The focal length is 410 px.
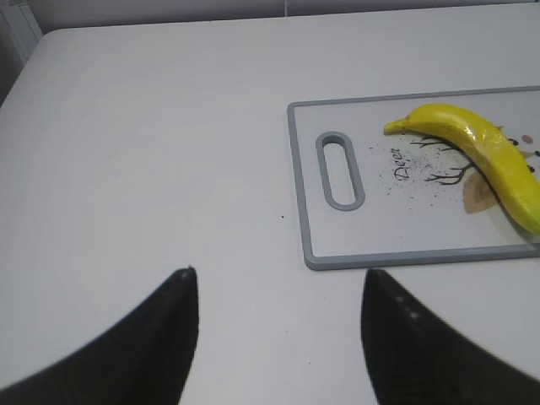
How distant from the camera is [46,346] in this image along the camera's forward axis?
0.334 metres

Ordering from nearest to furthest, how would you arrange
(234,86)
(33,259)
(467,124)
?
1. (33,259)
2. (467,124)
3. (234,86)

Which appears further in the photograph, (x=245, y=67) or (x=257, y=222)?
(x=245, y=67)

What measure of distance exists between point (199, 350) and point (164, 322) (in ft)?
0.857

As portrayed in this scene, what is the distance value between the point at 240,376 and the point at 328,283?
105mm

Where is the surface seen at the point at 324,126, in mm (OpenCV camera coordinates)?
(60, -73, 477)

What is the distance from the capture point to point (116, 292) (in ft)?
1.186

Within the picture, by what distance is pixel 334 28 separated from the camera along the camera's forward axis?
621 millimetres

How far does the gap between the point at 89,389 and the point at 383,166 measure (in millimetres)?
401

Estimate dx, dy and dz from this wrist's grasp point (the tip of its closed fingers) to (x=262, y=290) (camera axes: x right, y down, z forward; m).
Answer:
(-0.011, 0.054, 0.237)

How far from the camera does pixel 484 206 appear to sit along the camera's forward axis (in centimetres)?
39.8

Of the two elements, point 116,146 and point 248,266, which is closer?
point 248,266

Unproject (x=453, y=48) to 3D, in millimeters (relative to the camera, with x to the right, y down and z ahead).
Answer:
(249, -195, 575)

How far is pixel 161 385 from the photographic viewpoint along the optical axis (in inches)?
3.46

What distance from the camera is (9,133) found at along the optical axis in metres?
0.496

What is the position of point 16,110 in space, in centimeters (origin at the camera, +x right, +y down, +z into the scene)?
(-32.1, -9.9, 52.4)

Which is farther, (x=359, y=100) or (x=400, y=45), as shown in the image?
(x=400, y=45)

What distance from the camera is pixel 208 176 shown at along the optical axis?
0.442 meters

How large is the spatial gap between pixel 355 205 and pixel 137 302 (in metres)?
0.218

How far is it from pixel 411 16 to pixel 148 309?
0.658 meters

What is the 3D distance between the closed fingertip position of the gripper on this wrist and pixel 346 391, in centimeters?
22.4

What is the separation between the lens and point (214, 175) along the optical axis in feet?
1.455

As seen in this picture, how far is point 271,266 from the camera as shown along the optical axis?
1.220ft

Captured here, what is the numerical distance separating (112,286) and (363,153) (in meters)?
0.281

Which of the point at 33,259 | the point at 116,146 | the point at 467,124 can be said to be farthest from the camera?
the point at 116,146

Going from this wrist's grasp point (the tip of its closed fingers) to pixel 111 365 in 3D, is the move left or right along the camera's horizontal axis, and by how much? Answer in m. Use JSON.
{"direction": "left", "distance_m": 0.030}

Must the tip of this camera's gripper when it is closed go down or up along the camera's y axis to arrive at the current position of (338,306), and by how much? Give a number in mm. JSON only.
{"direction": "down", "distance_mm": 65}
